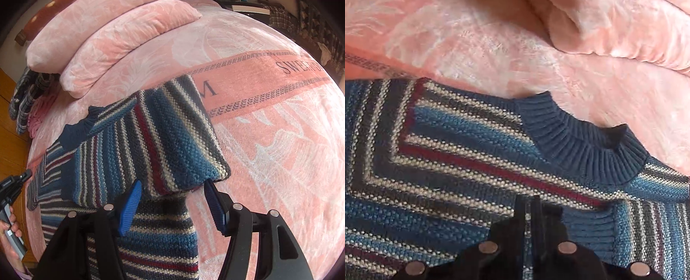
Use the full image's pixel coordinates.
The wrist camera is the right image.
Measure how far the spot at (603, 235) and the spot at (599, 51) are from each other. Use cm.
Looks like 29.5 centimeters.

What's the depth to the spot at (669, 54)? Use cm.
Roughly 38.3 centimeters from the viewpoint.

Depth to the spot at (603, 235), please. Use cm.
The camera is 21.9 centimeters from the spot at (603, 235).

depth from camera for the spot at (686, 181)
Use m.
I'd say 0.301 meters.

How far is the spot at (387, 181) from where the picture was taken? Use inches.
Its depth is about 7.0 inches.

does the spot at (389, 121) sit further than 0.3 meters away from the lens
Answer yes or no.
no

